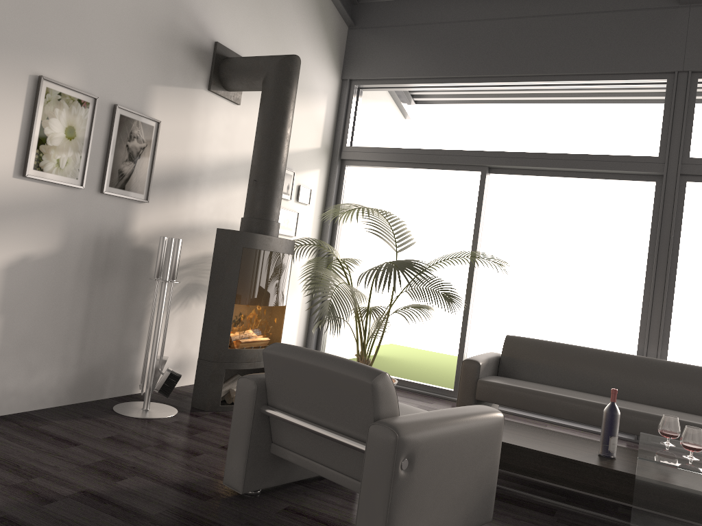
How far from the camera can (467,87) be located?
237 inches

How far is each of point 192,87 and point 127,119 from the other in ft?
2.29

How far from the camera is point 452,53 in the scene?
5942mm

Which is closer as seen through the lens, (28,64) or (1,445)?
(1,445)

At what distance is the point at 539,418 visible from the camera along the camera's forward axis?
5.26 metres

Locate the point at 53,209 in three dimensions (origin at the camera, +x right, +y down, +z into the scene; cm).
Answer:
(-175, -17, 358)

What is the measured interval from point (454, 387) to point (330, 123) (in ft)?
9.67

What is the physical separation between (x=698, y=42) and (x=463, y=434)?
423 cm

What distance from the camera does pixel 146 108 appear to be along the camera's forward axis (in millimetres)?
4134

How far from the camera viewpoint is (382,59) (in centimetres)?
628

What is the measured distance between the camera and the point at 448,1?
602 centimetres

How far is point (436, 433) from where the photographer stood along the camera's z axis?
234cm

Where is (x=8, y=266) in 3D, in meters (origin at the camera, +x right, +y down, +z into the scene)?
(-1.90, 0.15, 3.37)

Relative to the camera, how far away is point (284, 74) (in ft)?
14.7

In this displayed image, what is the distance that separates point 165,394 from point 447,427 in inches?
84.4

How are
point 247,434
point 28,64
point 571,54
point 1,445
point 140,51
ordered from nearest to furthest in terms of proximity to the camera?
point 247,434
point 1,445
point 28,64
point 140,51
point 571,54

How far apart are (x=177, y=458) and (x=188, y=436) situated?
0.39 m

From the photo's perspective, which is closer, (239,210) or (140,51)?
(140,51)

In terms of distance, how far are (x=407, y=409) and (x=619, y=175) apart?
336 centimetres

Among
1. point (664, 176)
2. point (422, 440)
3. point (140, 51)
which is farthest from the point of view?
point (664, 176)

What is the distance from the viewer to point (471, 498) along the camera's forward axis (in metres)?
2.57

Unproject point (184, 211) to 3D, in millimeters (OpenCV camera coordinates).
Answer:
(-1252, -207, 4557)

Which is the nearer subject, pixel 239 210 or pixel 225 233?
pixel 225 233
